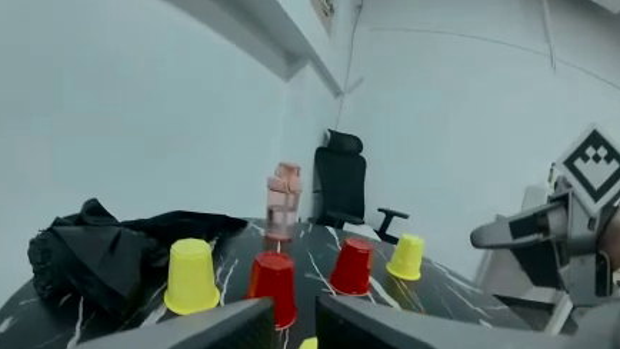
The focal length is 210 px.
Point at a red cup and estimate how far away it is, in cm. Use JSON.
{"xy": [273, 269], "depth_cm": 23.2}
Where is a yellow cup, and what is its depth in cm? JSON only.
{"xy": [190, 273], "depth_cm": 23.4}
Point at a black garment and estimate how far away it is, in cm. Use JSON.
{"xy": [92, 256], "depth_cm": 19.3}
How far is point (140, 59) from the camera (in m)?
0.442
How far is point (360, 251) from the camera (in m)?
0.320
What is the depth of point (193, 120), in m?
0.654
